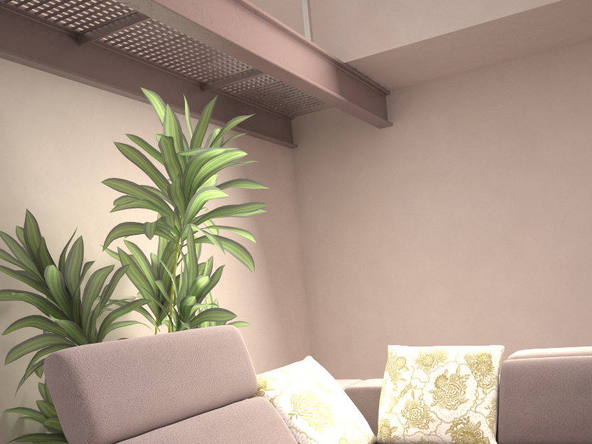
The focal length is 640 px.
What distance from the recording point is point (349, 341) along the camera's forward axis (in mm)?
4406

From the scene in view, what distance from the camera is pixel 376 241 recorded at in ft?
14.3

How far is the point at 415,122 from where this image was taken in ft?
14.0

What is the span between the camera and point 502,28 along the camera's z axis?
3.52 m

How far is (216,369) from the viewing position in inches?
79.2

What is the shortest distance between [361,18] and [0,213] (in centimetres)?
214

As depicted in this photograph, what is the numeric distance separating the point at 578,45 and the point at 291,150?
6.07ft

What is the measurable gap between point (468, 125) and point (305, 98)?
3.31ft

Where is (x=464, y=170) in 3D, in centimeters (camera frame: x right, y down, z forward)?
(103, -30, 411)

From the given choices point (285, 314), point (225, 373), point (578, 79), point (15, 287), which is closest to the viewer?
point (225, 373)

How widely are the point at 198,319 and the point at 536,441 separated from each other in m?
1.33

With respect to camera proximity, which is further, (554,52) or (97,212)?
(554,52)

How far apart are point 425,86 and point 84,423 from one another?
3.30 meters

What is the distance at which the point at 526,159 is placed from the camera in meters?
3.94

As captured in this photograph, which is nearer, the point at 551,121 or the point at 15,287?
the point at 15,287

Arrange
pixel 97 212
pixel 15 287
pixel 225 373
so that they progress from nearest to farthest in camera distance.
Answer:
pixel 225 373 → pixel 15 287 → pixel 97 212

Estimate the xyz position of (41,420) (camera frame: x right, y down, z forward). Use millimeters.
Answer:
(-972, 742, 2376)

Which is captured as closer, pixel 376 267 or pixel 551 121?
pixel 551 121

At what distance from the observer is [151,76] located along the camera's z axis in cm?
347

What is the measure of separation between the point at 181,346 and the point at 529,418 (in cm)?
130

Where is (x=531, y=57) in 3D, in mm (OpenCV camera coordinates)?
(1337, -904, 3974)

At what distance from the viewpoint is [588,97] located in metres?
3.81

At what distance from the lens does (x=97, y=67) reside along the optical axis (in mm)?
3144
